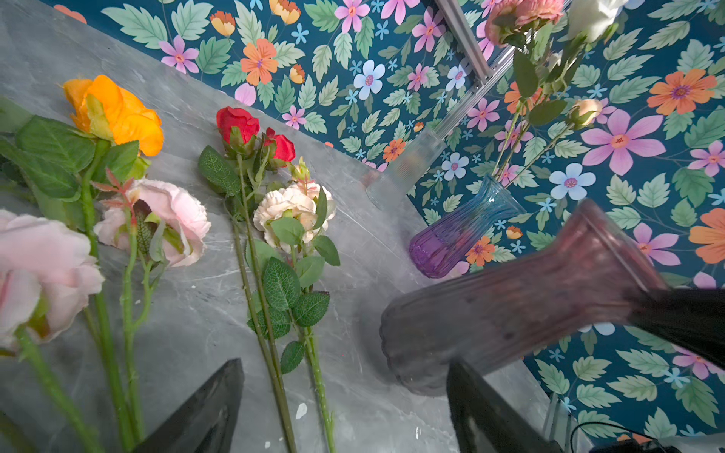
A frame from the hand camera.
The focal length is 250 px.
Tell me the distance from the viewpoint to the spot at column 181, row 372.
18.1 cm
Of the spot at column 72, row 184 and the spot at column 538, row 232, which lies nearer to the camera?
The spot at column 72, row 184
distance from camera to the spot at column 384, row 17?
55.0 cm
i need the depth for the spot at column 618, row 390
54.8 cm
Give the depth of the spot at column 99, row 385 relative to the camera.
15.2 cm
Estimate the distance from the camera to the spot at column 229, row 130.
32.7 cm
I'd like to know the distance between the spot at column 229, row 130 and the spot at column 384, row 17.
44.8 cm
